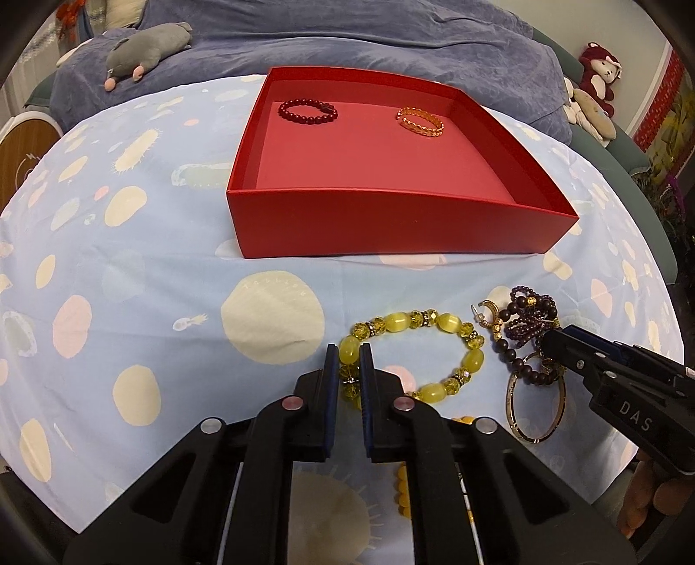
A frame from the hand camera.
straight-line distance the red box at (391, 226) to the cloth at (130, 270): 16 cm
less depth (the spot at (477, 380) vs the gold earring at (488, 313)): the spot at (477, 380)
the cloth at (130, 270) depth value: 13 cm
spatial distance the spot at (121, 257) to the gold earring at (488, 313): 24 cm
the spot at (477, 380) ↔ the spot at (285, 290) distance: 12 cm
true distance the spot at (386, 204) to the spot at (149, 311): 14 cm
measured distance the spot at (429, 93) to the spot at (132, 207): 35 cm
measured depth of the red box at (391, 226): 14 cm
